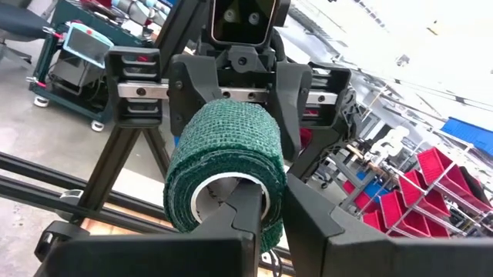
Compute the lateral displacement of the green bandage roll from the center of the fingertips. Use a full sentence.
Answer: The left/right gap between the gripper fingers and the green bandage roll measures 1.7 cm left.
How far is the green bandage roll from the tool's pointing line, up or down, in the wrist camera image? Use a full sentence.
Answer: The gripper's vertical error to the green bandage roll, expressed in its own frame, is 2.4 cm up.
